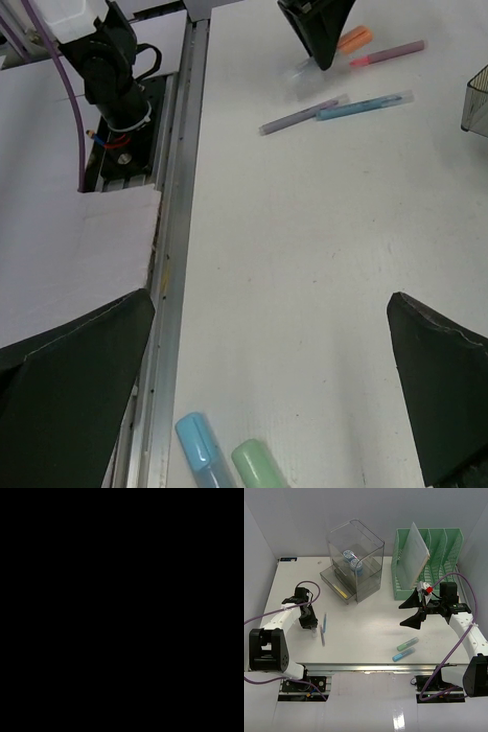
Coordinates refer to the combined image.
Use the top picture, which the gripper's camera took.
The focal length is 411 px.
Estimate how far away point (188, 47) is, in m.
0.69
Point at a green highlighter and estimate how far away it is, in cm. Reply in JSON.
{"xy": [260, 470], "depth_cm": 31.4}
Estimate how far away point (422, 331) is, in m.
0.12
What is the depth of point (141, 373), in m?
0.39
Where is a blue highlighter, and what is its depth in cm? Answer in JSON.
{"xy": [201, 447], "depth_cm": 31.9}
